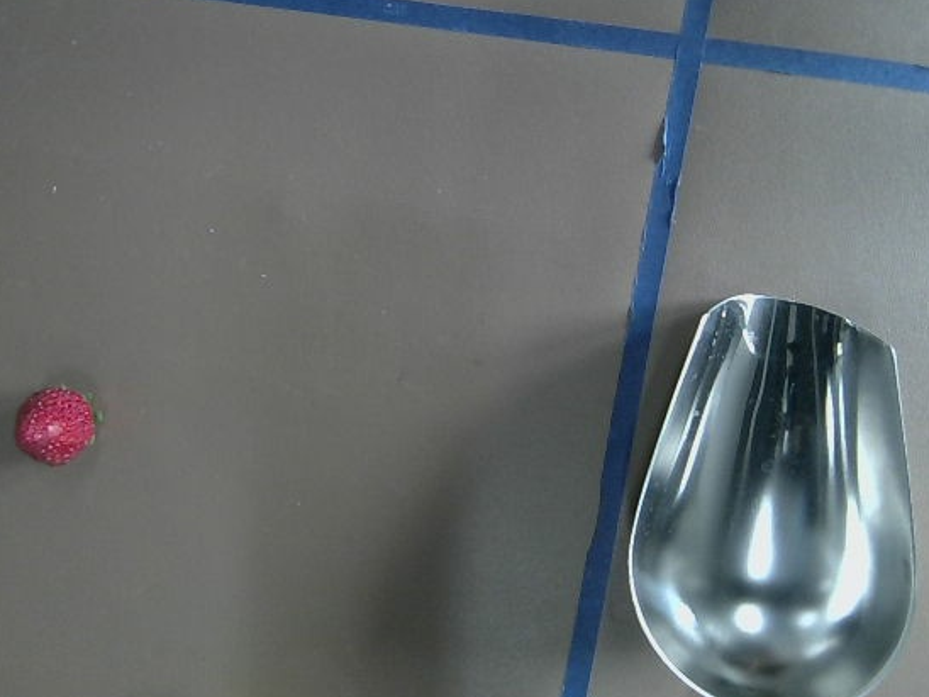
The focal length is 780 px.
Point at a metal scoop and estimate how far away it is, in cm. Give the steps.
Position in the image: (773, 553)
Endpoints: (638, 508), (909, 508)
Size in the image = 909 - 638 = 271 px
Real size ≈ 9.5 cm
Depth = focal length · real size / size in the image = 780 · 9.5 / 271 = 27.3 cm
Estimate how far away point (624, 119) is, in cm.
31.1
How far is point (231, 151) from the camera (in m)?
0.330
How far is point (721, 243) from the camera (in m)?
0.308
